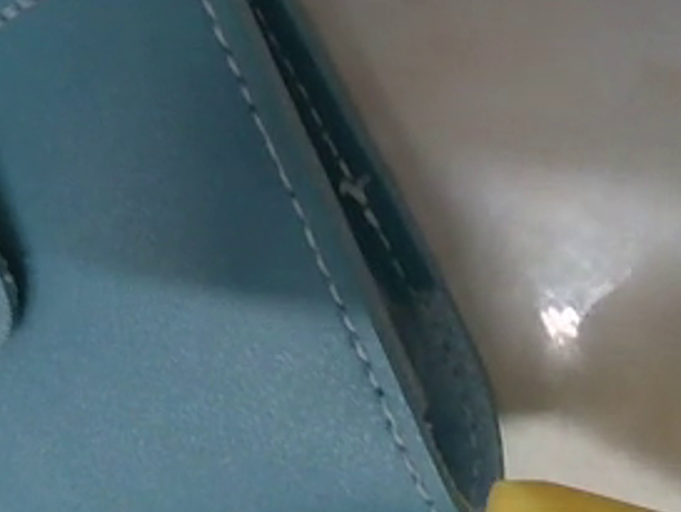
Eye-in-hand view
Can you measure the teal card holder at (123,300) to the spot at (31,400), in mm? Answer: Somewhere around 24 millimeters.
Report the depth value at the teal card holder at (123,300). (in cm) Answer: Depth: 10.6 centimeters.
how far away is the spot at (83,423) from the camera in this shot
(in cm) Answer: 11.6 centimeters, roughly.
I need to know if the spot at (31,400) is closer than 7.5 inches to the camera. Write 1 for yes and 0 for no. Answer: 1
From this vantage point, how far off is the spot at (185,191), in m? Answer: Around 0.097 meters.
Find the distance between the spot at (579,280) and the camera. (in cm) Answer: The depth is 10.3 centimeters.
